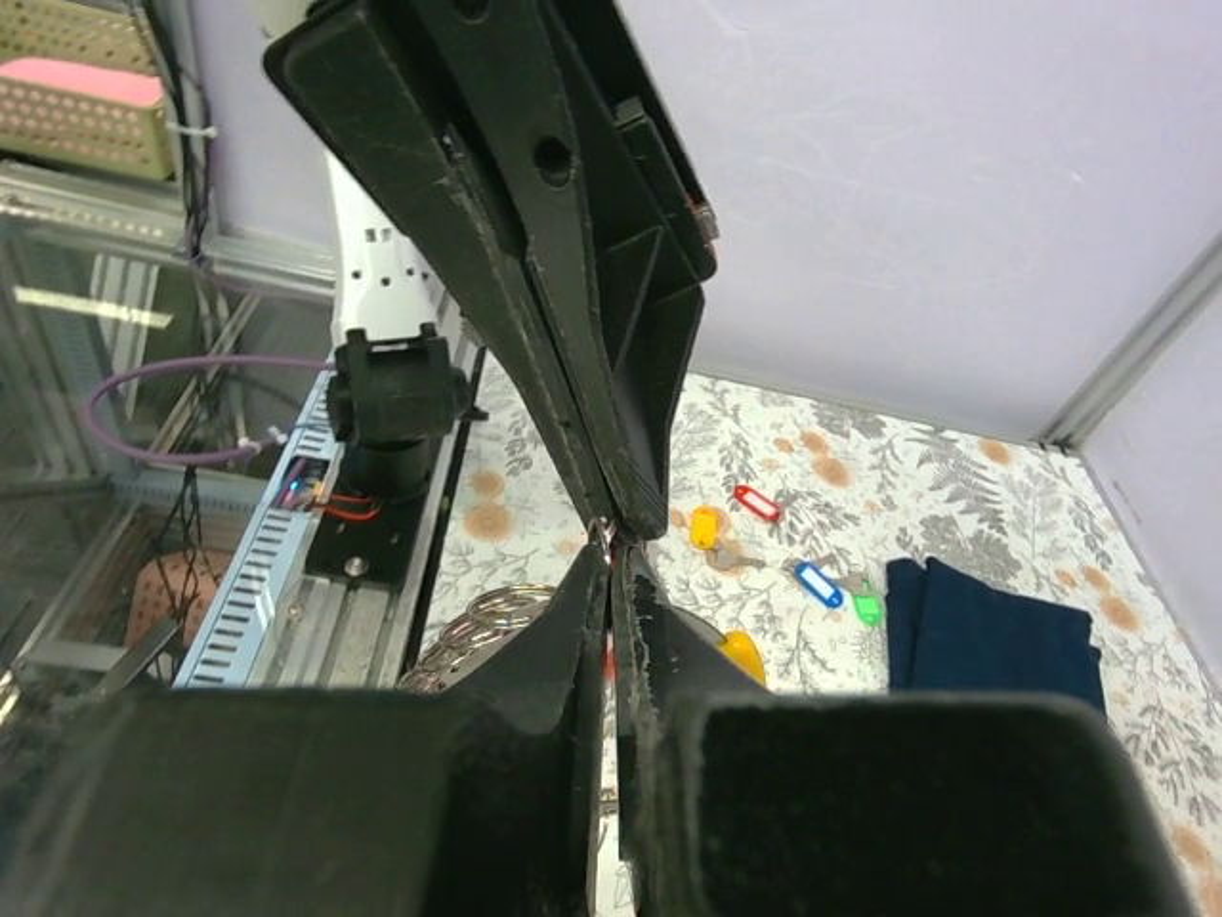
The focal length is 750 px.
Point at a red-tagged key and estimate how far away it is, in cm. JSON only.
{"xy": [745, 495], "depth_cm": 69.3}
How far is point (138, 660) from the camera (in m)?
0.460
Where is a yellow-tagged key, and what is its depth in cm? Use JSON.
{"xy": [701, 535], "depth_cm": 64.2}
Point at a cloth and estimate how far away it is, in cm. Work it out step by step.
Location: (961, 635)
Edge pixels: (888, 622), (1090, 642)
Size in pixels = √((1090 - 888)² + (642 - 622)²) = 203 px
Real size ≈ 17.1 cm
Depth = focal length × real size / size in pixels = 750 × 17.1 / 203 = 63.2 cm
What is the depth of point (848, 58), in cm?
65.0
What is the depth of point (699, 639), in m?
0.095
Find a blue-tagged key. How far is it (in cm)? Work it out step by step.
Location: (812, 577)
Edge pixels: (796, 564), (840, 604)
Size in pixels = √((840 - 796)² + (604 - 564)²) = 59 px
Real size ≈ 4.9 cm
Depth = focal length × real size / size in pixels = 750 × 4.9 / 59 = 62.3 cm
